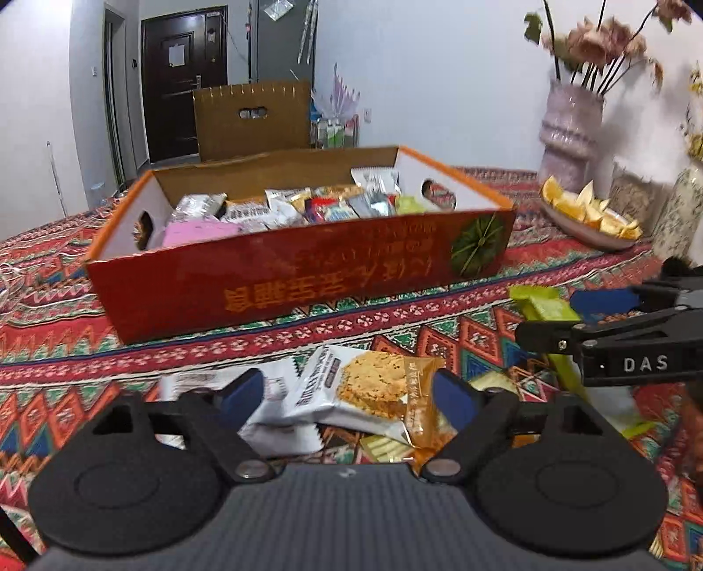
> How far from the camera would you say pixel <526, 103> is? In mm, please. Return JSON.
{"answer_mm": 708}
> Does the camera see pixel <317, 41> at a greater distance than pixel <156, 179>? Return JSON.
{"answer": true}
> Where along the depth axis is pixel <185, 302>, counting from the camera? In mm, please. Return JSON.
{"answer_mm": 193}
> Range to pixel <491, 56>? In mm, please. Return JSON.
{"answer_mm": 756}
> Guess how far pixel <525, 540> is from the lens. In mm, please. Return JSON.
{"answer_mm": 35}
